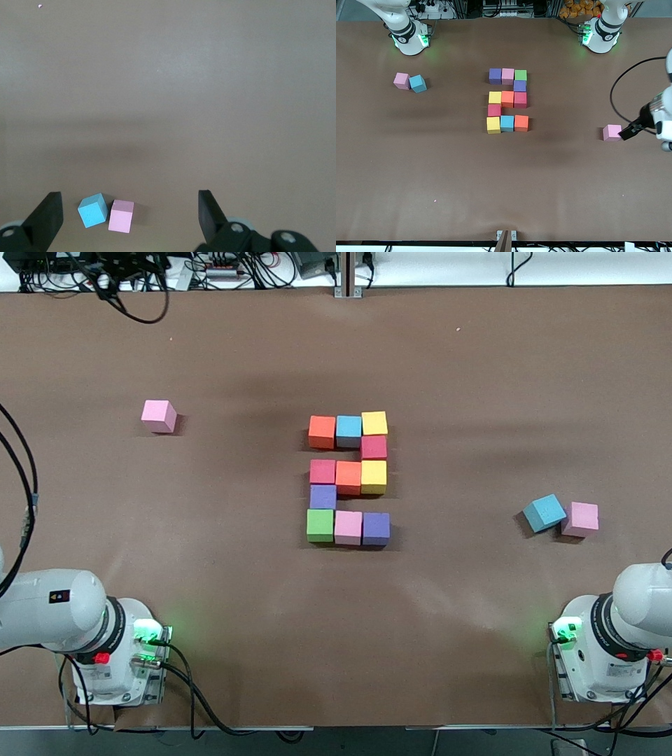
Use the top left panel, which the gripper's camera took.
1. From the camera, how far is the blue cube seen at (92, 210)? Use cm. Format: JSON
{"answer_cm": 62.6}
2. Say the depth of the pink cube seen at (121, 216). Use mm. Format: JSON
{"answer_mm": 629}
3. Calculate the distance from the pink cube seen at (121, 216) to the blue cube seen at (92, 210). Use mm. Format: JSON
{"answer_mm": 82}
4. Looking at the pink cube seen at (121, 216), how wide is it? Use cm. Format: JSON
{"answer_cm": 5.9}
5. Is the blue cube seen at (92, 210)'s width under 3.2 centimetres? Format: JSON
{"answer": false}
